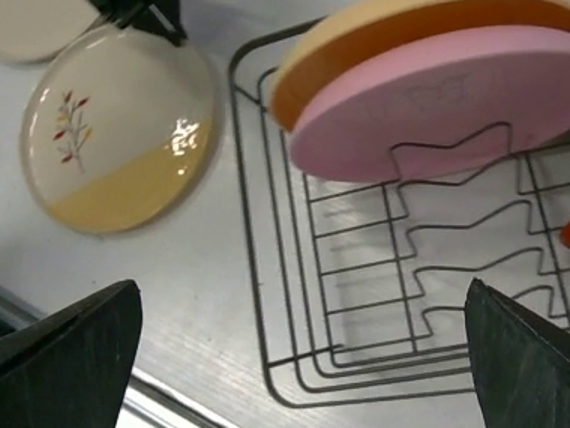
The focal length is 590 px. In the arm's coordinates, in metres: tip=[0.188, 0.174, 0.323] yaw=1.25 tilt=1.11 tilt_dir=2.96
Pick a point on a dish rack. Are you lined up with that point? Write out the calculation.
Dish rack: at (363, 268)
Going straight down, the gripper lands at: (430, 333)
Gap right in the picture ≈ -0.050 m
Gap up in the picture ≈ 0.051 m
Picture right, in the arm's axes = (cos(yaw), sin(yaw)) = (cos(1.25), sin(1.25)) = (0.315, 0.949)
Picture up, in the arm's axes = (-sin(yaw), cos(yaw)) = (-0.949, 0.315)
Move = gap right · picture right + gap up · picture up = -0.050 · (0.315, 0.949) + 0.051 · (-0.949, 0.315) = (-0.064, -0.031) m
New position = tip + move = (0.188, 0.174) + (-0.064, -0.031) = (0.124, 0.143) m
Length of the move = √((-0.064)² + (-0.031)²) = 0.071 m
Lined up (within 0.02 m)? 0.071 ≥ 0.02, so no
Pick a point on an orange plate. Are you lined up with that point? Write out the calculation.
Orange plate: at (426, 8)
Going straight down, the gripper lands at: (430, 333)
Gap right in the picture ≈ 0.025 m
Gap up in the picture ≈ 0.145 m
Picture right, in the arm's axes = (cos(yaw), sin(yaw)) = (cos(1.25), sin(1.25)) = (0.315, 0.949)
Picture up, in the arm's axes = (-sin(yaw), cos(yaw)) = (-0.949, 0.315)
Move = gap right · picture right + gap up · picture up = 0.025 · (0.315, 0.949) + 0.145 · (-0.949, 0.315) = (-0.130, 0.069) m
New position = tip + move = (0.188, 0.174) + (-0.130, 0.069) = (0.058, 0.243) m
Length of the move = √((-0.130)² + 0.069²) = 0.147 m
Lined up (within 0.02 m)? 0.147 ≥ 0.02, so no
